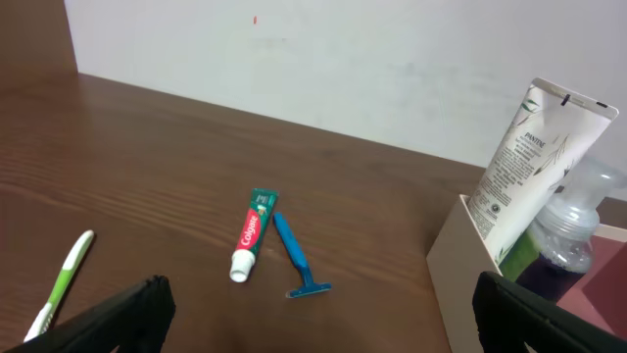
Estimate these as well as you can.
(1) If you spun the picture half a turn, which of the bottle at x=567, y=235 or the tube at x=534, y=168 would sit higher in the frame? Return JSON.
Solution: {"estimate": "the bottle"}
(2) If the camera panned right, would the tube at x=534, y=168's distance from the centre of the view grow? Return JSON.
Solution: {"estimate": "no"}
